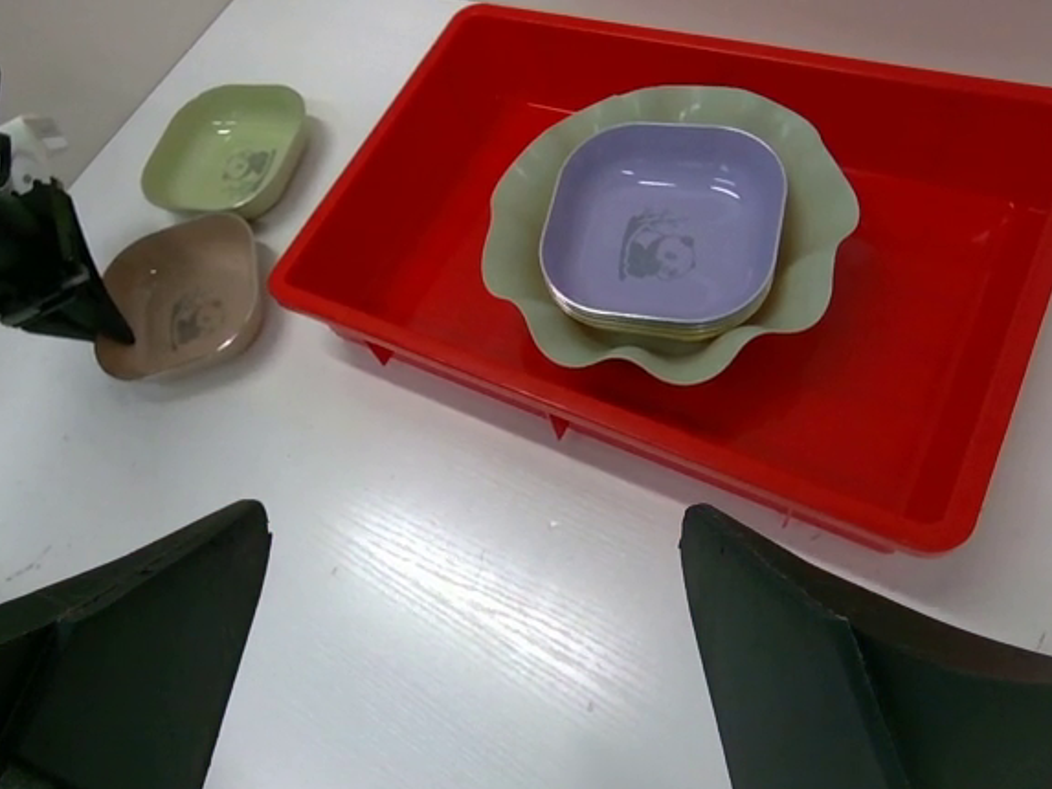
Query: Any idea how wide the green dish at pixel (823, 202) is?
Result: 21.1 centimetres
